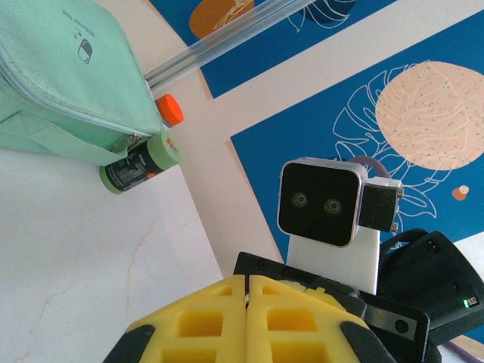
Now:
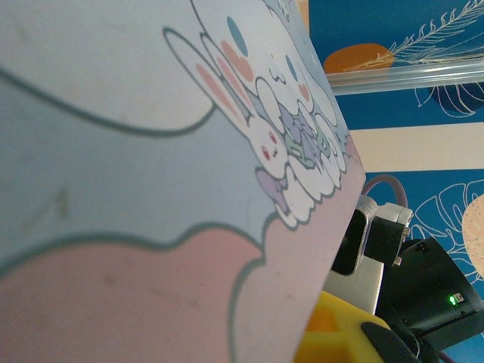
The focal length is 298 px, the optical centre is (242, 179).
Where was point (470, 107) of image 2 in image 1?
[343, 11]
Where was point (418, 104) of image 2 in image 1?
[297, 30]
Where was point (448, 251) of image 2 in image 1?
[375, 153]
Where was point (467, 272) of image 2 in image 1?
[398, 164]
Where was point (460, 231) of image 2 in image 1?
[378, 129]
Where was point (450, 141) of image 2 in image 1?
[338, 51]
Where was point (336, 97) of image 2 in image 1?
[222, 56]
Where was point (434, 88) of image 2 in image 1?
[304, 9]
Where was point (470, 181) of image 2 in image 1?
[370, 79]
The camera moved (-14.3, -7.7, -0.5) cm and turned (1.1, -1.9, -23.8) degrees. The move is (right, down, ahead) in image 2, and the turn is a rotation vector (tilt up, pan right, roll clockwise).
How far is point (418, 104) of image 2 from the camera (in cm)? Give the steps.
Same point in image 1: (297, 30)
Lens distortion: small
Corrected for the turn = (297, 30) rotated by (-1.1, 1.9, 23.8) degrees = (361, 72)
Disparity in x = 361 - 418 = -57 px
Pixels from centre = 361 - 242 = 119 px
Depth = (focal length * move right - pixels from centre * move ahead) / disparity = (298 * (-14.3) - 119 * (-0.5)) / (-57) = (-4261.4 - (-59.5)) / (-57) = -4201.9 / (-57) = 73.7 cm
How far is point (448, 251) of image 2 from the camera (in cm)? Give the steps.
Same point in image 1: (375, 153)
Lens distortion: small
Corrected for the turn = (375, 153) rotated by (-1.1, 1.9, 23.8) degrees = (385, 217)
Disparity in x = 385 - 448 = -63 px
Pixels from centre = 385 - 242 = 143 px
Depth = (focal length * move right - pixels from centre * move ahead) / disparity = (298 * (-14.3) - 143 * (-0.5)) / (-63) = (-4261.4 - (-71.5)) / (-63) = -4189.9 / (-63) = 66.5 cm
